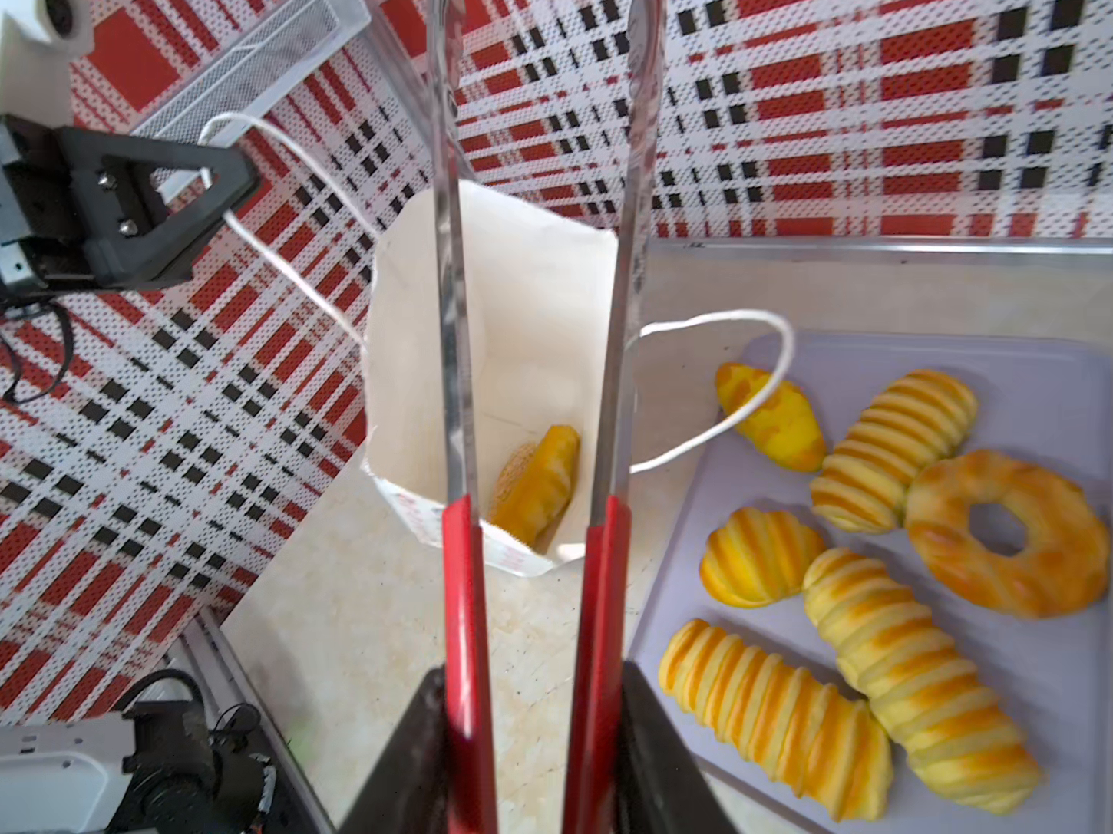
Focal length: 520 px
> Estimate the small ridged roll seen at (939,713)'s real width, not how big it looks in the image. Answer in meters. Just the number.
0.058
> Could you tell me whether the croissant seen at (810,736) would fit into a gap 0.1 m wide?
yes
